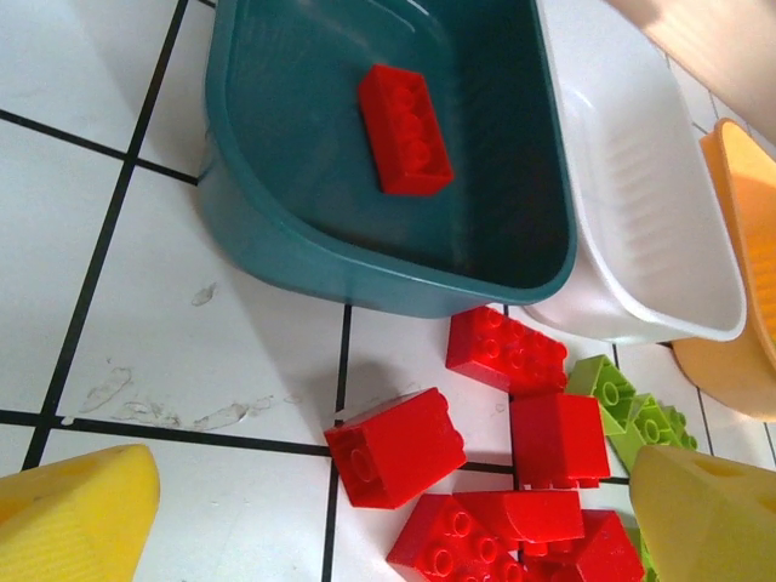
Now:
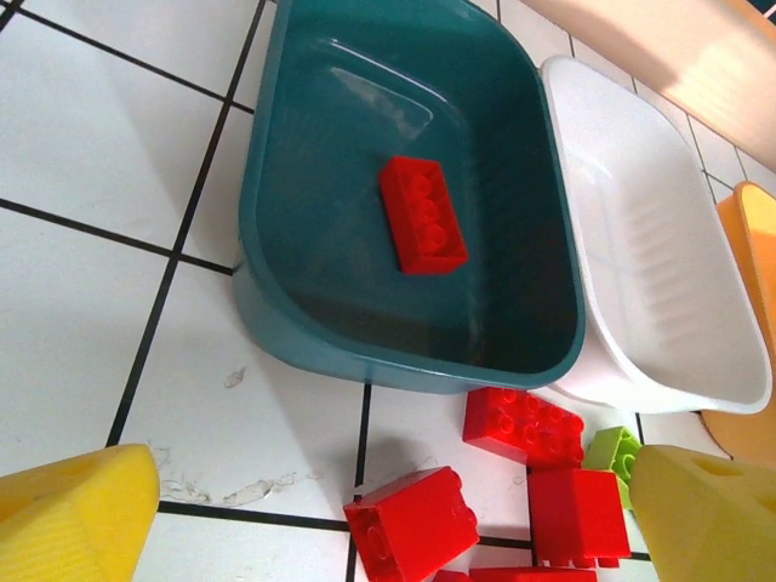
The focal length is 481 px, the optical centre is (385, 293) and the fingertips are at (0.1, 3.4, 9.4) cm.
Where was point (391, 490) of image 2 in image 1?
[375, 412]
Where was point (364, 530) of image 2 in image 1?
[347, 453]
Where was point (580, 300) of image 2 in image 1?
[572, 217]
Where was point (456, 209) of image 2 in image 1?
[440, 126]
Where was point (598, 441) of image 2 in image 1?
[578, 370]
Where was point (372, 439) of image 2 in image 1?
[353, 364]
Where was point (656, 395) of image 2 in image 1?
[637, 321]
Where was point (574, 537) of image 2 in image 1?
[557, 459]
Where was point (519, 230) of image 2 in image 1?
[506, 151]
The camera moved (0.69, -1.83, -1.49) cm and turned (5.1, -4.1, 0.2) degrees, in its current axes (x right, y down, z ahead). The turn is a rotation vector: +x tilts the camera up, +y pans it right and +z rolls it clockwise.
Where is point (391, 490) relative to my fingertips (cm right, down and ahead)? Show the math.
Match in image 1: (375, 412)
Lens distortion: small
Without the rotation = (375, 412) rotated by (-5.1, 4.1, -0.2) degrees = (410, 459)
Disparity in y = 459 - 490 = -31 px
Pixels from centre = 459 - 293 = 166 px
Depth = (focal length · move down - pixels from centre · move ahead) / disparity = (481 · (-1.83) - 166 · (-1.49)) / (-31) = (-880.23 - (-247.34)) / (-31) = -632.89 / (-31) = 20.4 cm
Right of the camera = (x - centre x) · depth / focal length = (391 - 385) · 20.4 / 481 = 0.3 cm
Down from the camera = (y - centre y) · depth / focal length = (490 - 293) · 20.4 / 481 = 8.4 cm
From the fingertips = (right, down, depth) - fingertips = (0.3, 8.4, 20.4) - (0.1, 3.4, 9.4) = (0.2, 5.0, 11.0) cm
Between the fingers? no
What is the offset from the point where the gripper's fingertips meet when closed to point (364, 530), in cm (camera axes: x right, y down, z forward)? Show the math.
Match in image 1: (347, 453)
Lens distortion: small, but the parallax is too slight for a reliable depth
Depth ≈ 19.4 cm
Right of the camera = (x - centre x) · depth / focal length = (364 - 385) · 19.4 / 481 = -0.8 cm
Down from the camera = (y - centre y) · depth / focal length = (530 - 293) · 19.4 / 481 = 9.6 cm
From the fingertips = (right, down, depth) - fingertips = (-0.8, 9.6, 19.4) - (0.1, 3.4, 9.4) = (-0.9, 6.2, 10.0) cm
Between the fingers? no
